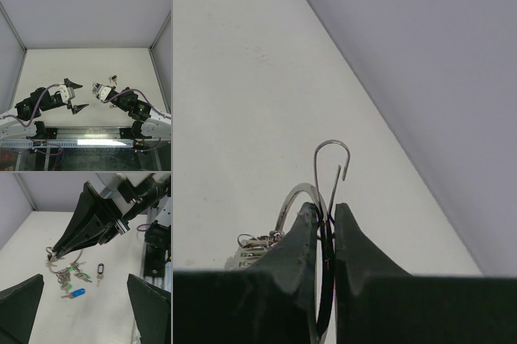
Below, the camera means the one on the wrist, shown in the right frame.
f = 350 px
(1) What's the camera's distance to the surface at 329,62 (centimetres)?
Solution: 75.1 cm
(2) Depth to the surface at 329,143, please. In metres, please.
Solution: 0.603 m
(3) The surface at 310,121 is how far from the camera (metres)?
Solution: 0.617 m
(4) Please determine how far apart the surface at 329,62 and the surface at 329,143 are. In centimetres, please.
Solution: 24.0 cm
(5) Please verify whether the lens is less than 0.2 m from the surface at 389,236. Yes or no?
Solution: No
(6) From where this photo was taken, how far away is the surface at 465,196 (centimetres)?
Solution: 72.1 cm
